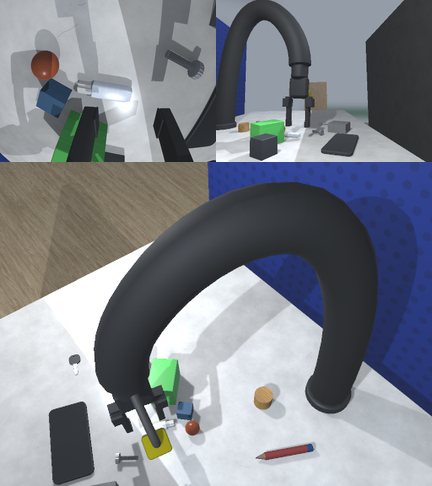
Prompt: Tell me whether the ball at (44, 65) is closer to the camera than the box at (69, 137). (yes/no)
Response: Yes

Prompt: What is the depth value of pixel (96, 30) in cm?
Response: 11.7

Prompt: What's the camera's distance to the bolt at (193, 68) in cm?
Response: 11.0

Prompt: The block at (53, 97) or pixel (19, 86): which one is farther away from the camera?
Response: pixel (19, 86)

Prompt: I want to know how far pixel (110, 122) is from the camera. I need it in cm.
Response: 17.1

